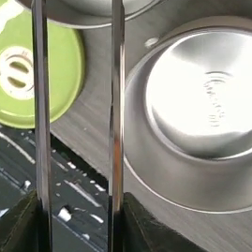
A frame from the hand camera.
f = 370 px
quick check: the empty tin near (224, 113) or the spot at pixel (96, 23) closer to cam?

The spot at pixel (96, 23)

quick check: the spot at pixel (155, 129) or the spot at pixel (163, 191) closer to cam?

The spot at pixel (163, 191)

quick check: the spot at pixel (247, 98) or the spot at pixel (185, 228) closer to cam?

The spot at pixel (247, 98)

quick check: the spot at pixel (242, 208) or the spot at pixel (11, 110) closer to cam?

The spot at pixel (242, 208)

